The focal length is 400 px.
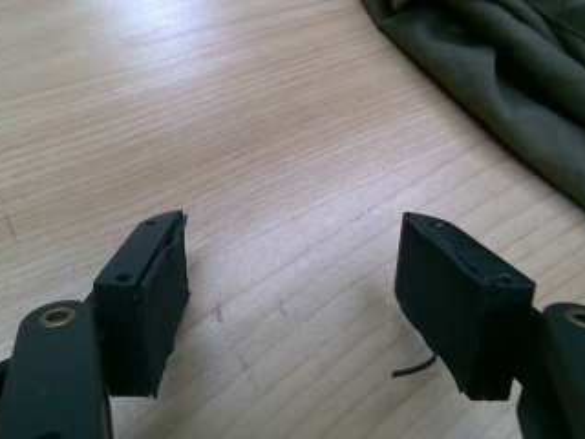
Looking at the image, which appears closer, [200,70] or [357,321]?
[357,321]

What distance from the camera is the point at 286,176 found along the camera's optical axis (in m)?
0.129

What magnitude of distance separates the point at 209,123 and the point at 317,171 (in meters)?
0.040

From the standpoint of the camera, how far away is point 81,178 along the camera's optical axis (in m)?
0.119

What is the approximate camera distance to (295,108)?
14.2 cm

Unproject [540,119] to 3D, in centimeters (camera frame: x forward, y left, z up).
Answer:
(13.7, -8.1, 3.3)

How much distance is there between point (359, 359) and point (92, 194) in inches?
3.59

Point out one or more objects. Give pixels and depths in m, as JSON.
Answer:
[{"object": "garment", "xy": [547, 90], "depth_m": 0.139}]

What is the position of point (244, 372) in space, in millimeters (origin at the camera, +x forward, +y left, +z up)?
(100, 12, -39)

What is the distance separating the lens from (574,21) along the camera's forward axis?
141mm

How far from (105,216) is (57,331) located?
0.199 feet

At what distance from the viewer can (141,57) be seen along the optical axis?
144 mm

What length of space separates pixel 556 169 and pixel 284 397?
0.367 ft

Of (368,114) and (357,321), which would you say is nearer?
(357,321)

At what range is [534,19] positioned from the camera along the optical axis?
0.467 feet

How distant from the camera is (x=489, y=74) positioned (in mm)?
140

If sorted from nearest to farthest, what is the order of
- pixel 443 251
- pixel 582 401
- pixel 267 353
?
1. pixel 582 401
2. pixel 443 251
3. pixel 267 353

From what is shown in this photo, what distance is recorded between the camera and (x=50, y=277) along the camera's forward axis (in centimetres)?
10.4
